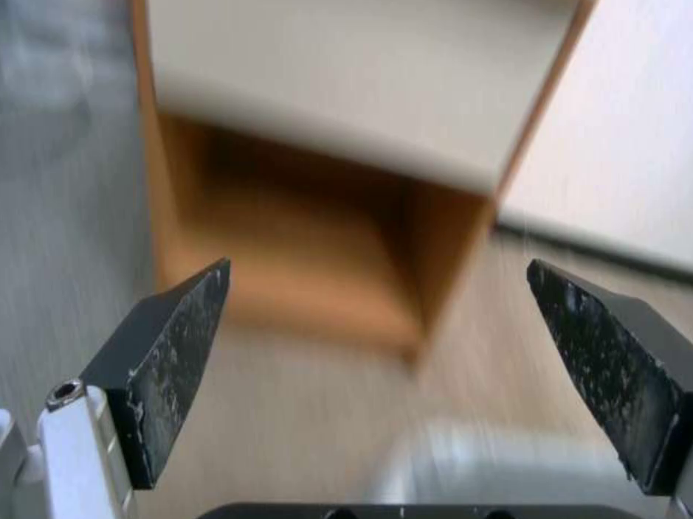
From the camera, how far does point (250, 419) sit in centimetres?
45.7

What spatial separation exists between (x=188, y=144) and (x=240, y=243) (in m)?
0.13

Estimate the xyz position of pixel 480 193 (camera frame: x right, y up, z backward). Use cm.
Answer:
(16.3, 6.1, -43.8)

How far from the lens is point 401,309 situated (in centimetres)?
55.5

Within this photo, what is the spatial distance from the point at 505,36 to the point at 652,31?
1.888 ft

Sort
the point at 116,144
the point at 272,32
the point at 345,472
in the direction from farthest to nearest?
the point at 116,144 > the point at 345,472 > the point at 272,32

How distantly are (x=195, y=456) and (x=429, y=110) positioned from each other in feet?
1.27

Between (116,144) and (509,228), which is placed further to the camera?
(509,228)

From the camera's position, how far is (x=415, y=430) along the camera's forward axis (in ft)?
1.70

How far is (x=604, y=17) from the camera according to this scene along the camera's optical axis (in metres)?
0.64

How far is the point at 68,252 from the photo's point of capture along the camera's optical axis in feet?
1.73

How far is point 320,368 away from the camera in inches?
20.88

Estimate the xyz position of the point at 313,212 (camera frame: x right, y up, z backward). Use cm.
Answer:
(-5.9, 6.2, -63.0)

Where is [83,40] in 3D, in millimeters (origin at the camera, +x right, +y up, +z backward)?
(-588, 366, -783)

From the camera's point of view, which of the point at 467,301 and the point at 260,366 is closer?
the point at 260,366

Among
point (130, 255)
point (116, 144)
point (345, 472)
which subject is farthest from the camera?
point (116, 144)

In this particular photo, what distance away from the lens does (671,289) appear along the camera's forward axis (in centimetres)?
97.6

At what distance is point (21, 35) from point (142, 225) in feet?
1.76

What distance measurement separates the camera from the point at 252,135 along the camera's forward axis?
697mm

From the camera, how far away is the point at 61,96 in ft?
2.39

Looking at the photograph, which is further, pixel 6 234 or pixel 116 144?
pixel 116 144

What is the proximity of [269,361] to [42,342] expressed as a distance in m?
0.28

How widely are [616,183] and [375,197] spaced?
0.59 metres
